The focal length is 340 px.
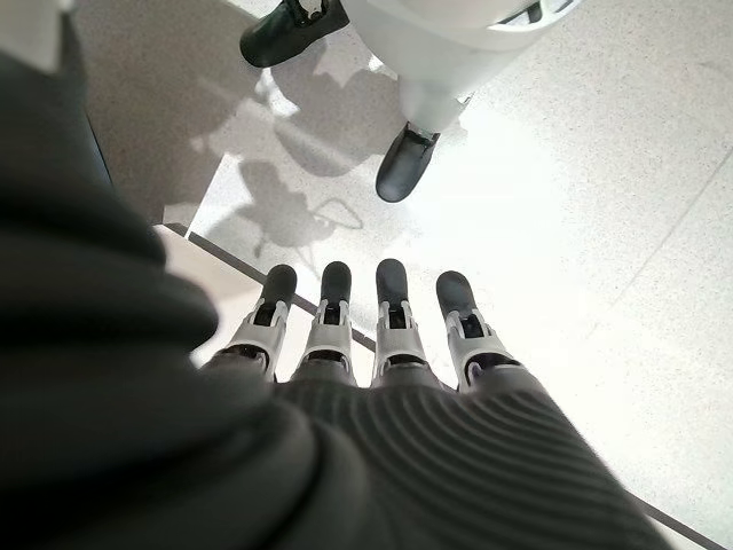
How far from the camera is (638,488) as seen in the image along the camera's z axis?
0.62 m

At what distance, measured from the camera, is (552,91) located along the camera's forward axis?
20.19 inches

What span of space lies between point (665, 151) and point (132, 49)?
87.2cm

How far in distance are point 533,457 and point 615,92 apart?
0.66m

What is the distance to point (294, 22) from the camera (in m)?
0.49

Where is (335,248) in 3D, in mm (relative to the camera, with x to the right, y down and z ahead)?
(-3, -52, 606)

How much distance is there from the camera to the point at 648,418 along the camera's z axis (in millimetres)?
593

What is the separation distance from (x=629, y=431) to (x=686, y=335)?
19.2cm

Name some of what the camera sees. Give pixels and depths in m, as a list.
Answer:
- floor (594,205): 0.537 m

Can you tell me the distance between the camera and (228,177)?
0.61 meters

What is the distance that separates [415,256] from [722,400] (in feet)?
1.91

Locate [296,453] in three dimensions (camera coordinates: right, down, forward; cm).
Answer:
(-0.6, 2.7, 5.3)

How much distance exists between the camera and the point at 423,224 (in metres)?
0.58

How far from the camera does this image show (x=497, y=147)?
21.23 inches

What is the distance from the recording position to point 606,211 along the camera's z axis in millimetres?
536
